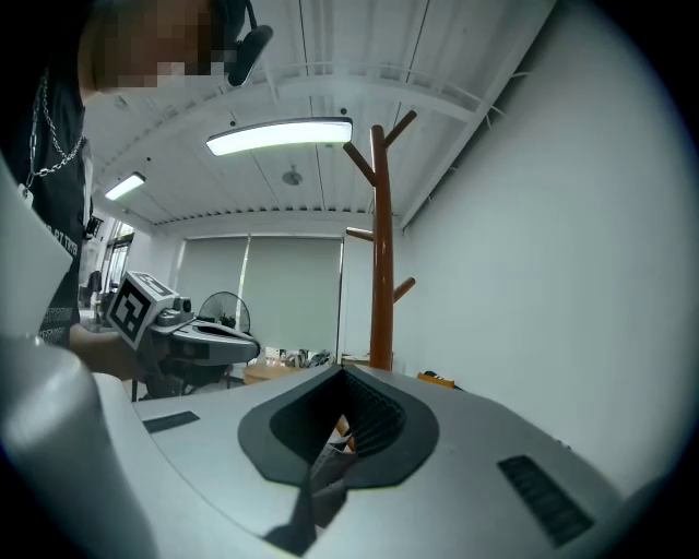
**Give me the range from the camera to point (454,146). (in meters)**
Around 1.09 m.

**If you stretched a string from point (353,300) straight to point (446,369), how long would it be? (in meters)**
Roughly 1.54 m in a straight line.

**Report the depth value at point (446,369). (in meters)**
It's roughly 1.38 m from the lens.

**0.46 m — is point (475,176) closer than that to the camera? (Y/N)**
N

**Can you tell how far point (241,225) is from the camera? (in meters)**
Approximately 2.63 m.

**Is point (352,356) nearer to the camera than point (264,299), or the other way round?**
It's point (352,356).

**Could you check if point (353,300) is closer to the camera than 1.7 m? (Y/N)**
N

